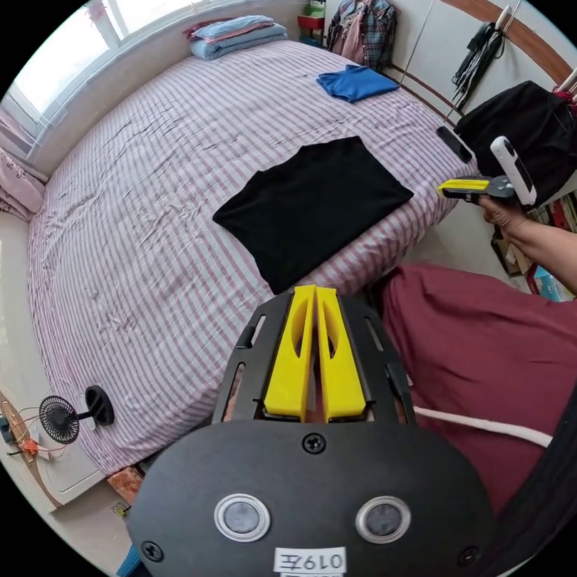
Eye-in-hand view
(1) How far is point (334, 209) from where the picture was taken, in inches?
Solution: ~19.7 inches
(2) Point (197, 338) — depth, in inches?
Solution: ~19.9 inches
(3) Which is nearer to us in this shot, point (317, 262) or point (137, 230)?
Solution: point (317, 262)
